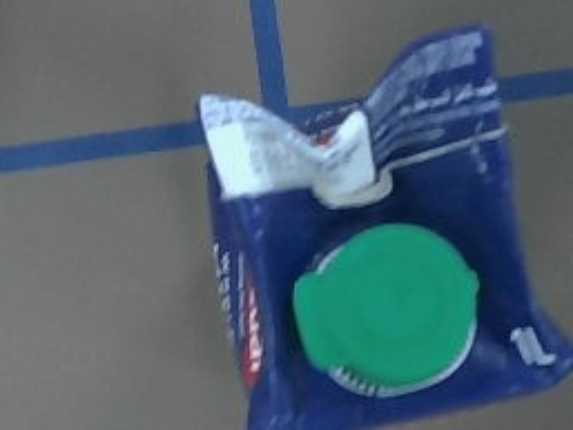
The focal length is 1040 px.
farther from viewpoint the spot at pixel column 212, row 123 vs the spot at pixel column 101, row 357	spot at pixel column 101, row 357
